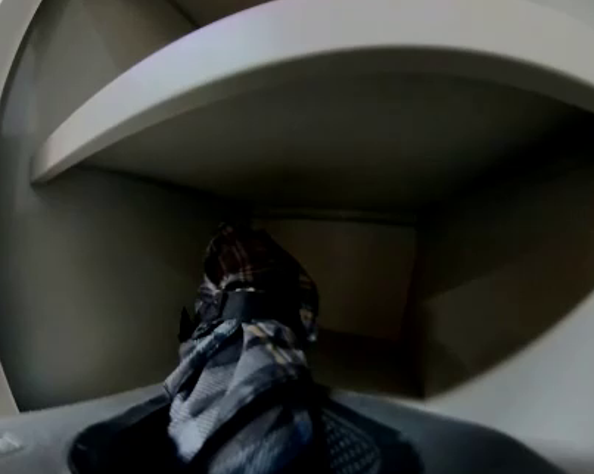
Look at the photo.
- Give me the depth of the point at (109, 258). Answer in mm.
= 141
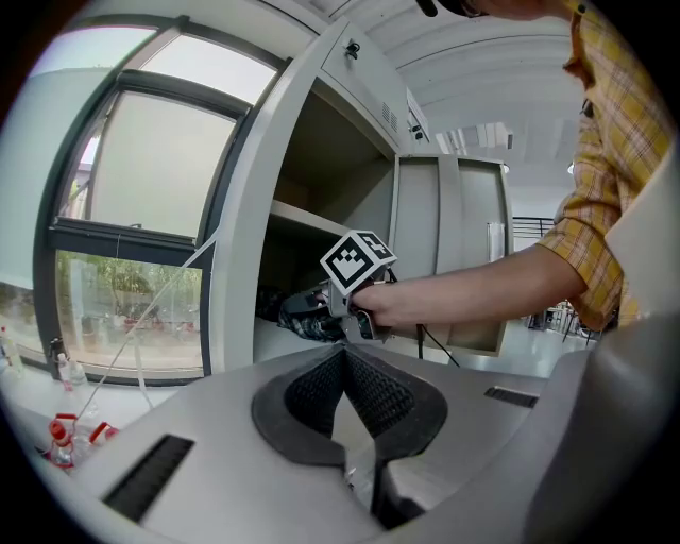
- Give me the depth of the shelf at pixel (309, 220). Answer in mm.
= 257
